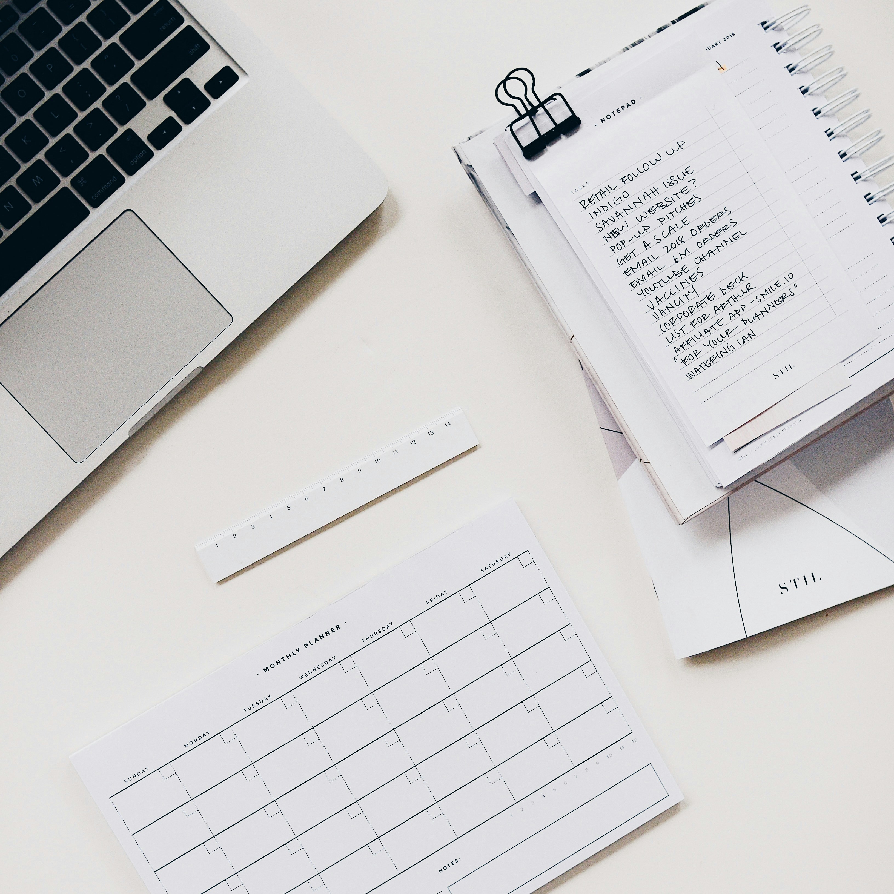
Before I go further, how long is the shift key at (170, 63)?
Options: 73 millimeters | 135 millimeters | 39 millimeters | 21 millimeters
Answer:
39 millimeters
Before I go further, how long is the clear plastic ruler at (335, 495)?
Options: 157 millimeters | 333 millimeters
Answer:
157 millimeters
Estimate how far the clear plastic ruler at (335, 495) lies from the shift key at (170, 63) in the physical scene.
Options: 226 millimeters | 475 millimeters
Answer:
226 millimeters
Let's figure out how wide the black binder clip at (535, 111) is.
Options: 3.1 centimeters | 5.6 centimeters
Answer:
3.1 centimeters
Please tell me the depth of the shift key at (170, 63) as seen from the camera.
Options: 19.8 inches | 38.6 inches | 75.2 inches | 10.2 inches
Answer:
19.8 inches
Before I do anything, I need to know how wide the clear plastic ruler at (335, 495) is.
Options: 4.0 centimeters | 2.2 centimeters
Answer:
2.2 centimeters
